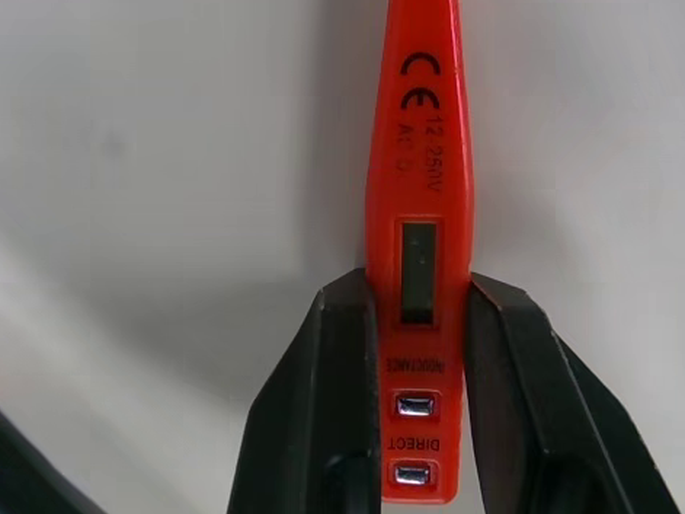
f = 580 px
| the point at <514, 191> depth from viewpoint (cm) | 9.2 |
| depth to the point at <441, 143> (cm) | 8.2 |
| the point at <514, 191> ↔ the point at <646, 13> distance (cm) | 3.2 |
